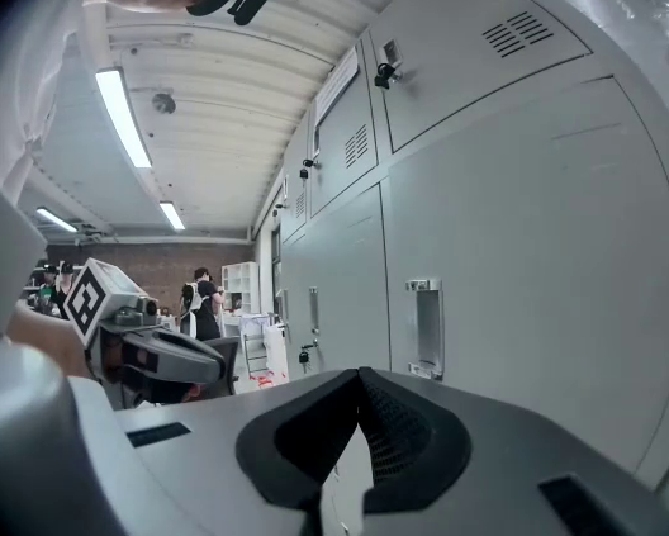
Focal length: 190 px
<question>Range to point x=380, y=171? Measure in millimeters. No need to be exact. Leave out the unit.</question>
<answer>258</answer>
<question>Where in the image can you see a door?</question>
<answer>x=522, y=269</answer>
